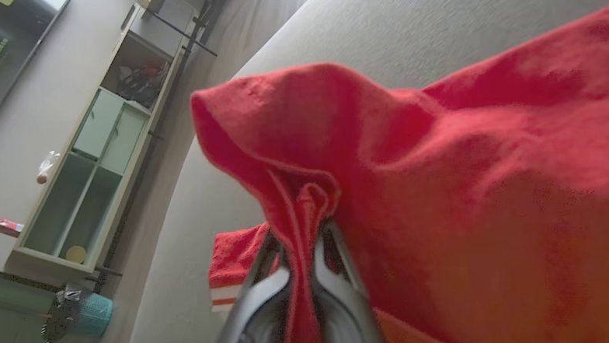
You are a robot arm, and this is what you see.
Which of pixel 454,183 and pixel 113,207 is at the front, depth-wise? Between pixel 113,207 and pixel 454,183, the nearer to the camera turns out to be pixel 454,183.
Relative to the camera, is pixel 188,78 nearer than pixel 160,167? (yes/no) No
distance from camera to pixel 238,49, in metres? Along the camera's viewing axis, pixel 238,49 is 1.94 metres out.
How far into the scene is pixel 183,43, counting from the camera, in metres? Pixel 183,43 has a depth from the camera of 2.55 metres.
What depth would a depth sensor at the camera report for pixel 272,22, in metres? In camera coordinates, pixel 272,22 has a depth of 1.70 metres.
